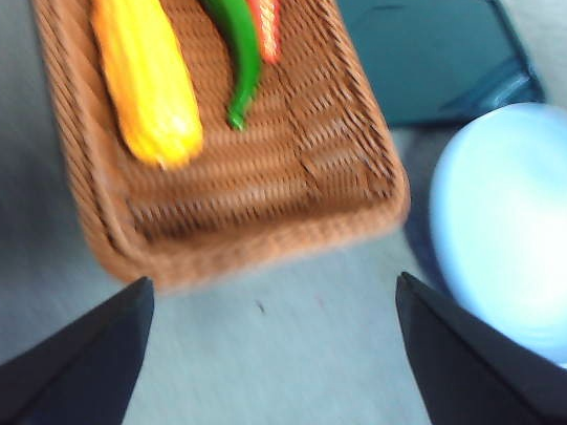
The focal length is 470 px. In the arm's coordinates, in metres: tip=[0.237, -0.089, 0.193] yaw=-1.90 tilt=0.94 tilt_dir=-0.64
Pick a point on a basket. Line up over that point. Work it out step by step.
Basket: pixel (246, 195)
Spot straight below the gripper: (157, 373)
Offset right in the picture ≈ 0.042 m
Offset up in the picture ≈ 0.109 m
Picture right, in the arm's axes = (cos(yaw), sin(yaw)) = (cos(-1.90), sin(-1.90)) = (-0.323, -0.946)
Picture up, in the arm's axes = (-sin(yaw), cos(yaw)) = (0.946, -0.323)
Move = offset right × picture right + offset up × picture up = 0.042 × (-0.323, -0.946) + 0.109 × (0.946, -0.323) = (0.090, -0.075) m
Target = tip + move = (0.237, -0.089) + (0.090, -0.075) = (0.327, -0.164) m
Length of the move = √(0.090² + (-0.075)²) = 0.117 m
Lined up to begin with (within 0.02 m)? 0.117 ≥ 0.02, so no
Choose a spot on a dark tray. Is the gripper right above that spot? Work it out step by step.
Dark tray: pixel (421, 52)
Spot straight below the gripper: (157, 373)
Offset right in the picture ≈ 0.217 m
Offset up in the picture ≈ 0.299 m
Picture right, in the arm's axes = (cos(yaw), sin(yaw)) = (cos(-1.90), sin(-1.90)) = (-0.323, -0.946)
Picture up, in the arm's axes = (-sin(yaw), cos(yaw)) = (0.946, -0.323)
Move = offset right × picture right + offset up × picture up = 0.217 × (-0.323, -0.946) + 0.299 × (0.946, -0.323) = (0.213, -0.302) m
Target = tip + move = (0.237, -0.089) + (0.213, -0.302) = (0.450, -0.391) m
Length of the move = √(0.213² + (-0.302)²) = 0.370 m
Lined up (within 0.02 m)? 0.370 ≥ 0.02, so no
